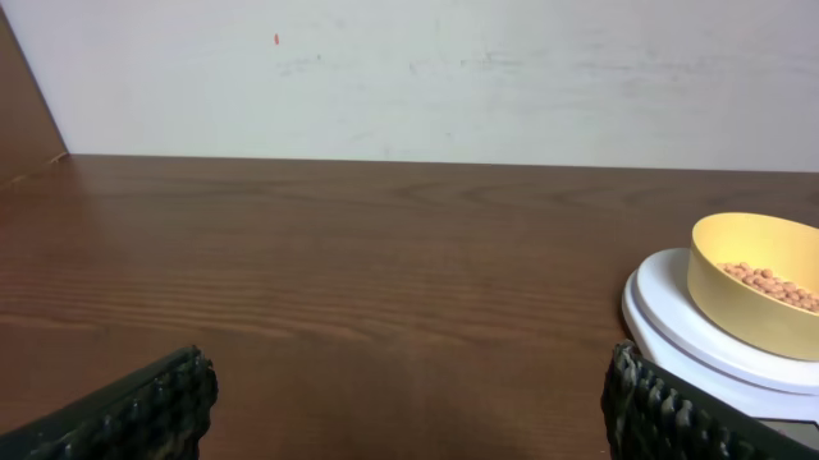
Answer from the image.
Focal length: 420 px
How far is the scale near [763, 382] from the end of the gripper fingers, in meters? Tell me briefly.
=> 0.279 metres away.
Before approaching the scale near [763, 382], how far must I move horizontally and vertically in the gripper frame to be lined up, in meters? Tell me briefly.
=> Shift 0.218 metres right and 0.126 metres down.
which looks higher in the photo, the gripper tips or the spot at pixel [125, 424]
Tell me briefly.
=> The gripper tips are higher in the photo.
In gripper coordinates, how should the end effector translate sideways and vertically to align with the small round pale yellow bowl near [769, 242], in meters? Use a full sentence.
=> It's 0.274 metres right and 0.075 metres down in the gripper's frame.
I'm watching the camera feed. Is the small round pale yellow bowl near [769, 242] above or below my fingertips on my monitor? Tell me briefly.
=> The small round pale yellow bowl near [769, 242] appears above the fingertips in the image.
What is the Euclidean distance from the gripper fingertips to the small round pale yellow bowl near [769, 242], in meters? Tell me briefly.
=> That's about 0.353 metres.
